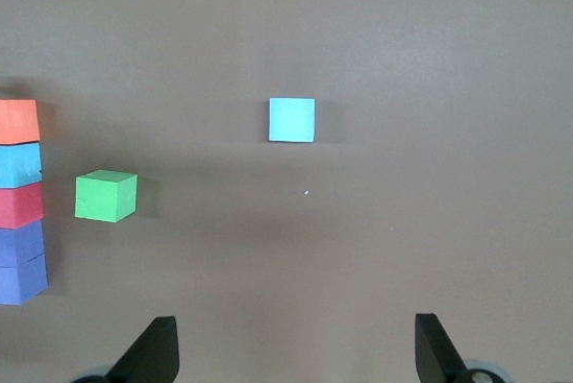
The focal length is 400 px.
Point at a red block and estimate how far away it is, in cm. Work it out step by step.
Position in the image: (14, 209)
Edges: (13, 189), (16, 228)
Span in the image = √((16 - 13)² + (228 - 189)²) = 39 px
Physical span ≈ 5.8 cm
Depth = focal length · physical span / span in the image = 400 · 5.8 / 39 = 59.5 cm
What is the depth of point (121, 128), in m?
0.615
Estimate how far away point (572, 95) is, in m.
0.597
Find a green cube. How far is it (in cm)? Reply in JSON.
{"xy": [104, 193], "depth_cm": 57.0}
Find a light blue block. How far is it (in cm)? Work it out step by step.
Position in the image: (292, 115)
Edges: (270, 119), (314, 120)
Span in the image = √((314 - 270)² + (120 - 119)²) = 44 px
Physical span ≈ 6.0 cm
Depth = focal length · physical span / span in the image = 400 · 6.0 / 44 = 54.5 cm
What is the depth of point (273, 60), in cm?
59.4
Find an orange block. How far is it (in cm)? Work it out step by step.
Position in the image: (11, 118)
Edges: (13, 100), (13, 143)
Span in the image = 143 - 100 = 43 px
Physical span ≈ 6.1 cm
Depth = focal length · physical span / span in the image = 400 · 6.1 / 43 = 56.7 cm
